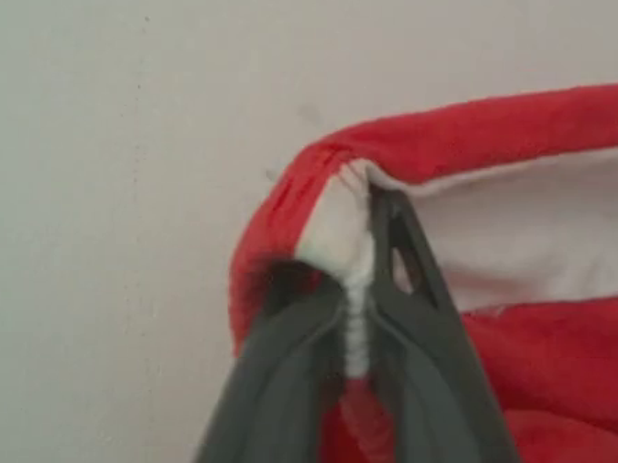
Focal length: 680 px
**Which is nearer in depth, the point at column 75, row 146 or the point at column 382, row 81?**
The point at column 75, row 146.

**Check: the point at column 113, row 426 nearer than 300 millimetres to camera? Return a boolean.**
True

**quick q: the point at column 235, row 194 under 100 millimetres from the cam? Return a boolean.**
False

